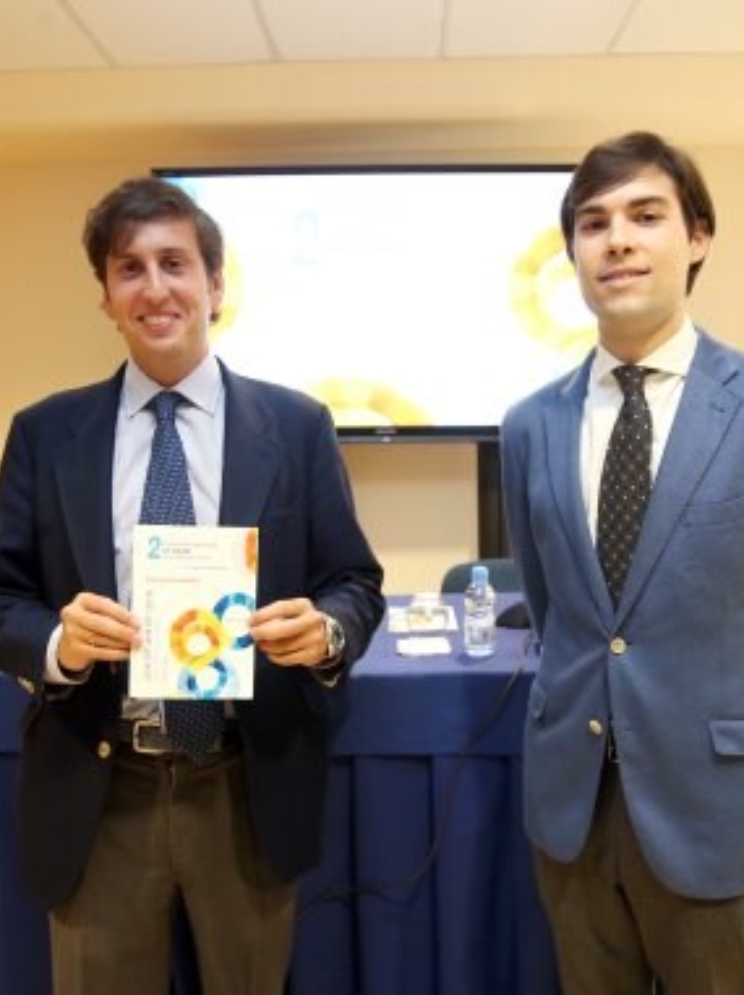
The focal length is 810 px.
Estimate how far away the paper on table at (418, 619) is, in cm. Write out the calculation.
Endpoints: (387, 621), (457, 618)
True size ≈ 17.1 cm
Size in pixels = sqrt((457 - 387)^2 + (621 - 618)^2) = 70 px
Depth = focal length * true size / size in pixels = 810 * 17.1 / 70 = 197.9 cm
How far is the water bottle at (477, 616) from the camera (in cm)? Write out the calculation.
Endpoints: (479, 563), (479, 658)
True size ≈ 21.2 cm
Size in pixels = 658 - 563 = 95 px
Depth = focal length * true size / size in pixels = 810 * 21.2 / 95 = 180.8 cm
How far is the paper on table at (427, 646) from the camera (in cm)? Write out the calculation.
Endpoints: (395, 647), (451, 646)
True size ≈ 12.4 cm
Size in pixels = sqrt((451 - 395)^2 + (647 - 646)^2) = 56 px
Depth = focal length * true size / size in pixels = 810 * 12.4 / 56 = 179.4 cm
